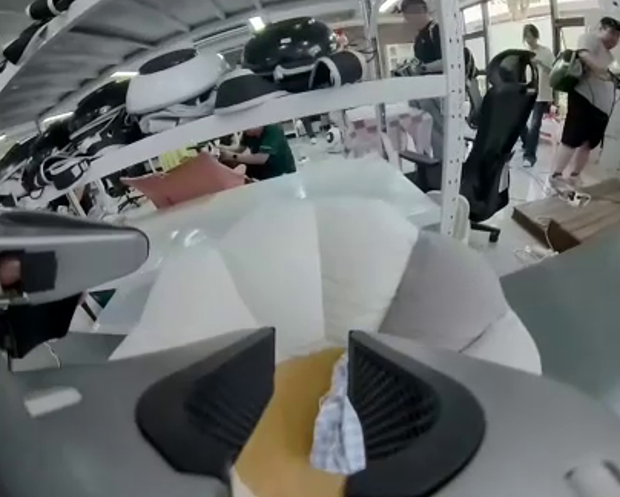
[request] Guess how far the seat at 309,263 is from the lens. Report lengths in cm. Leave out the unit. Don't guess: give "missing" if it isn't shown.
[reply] 51.6
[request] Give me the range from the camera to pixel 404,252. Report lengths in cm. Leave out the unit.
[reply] 50.6
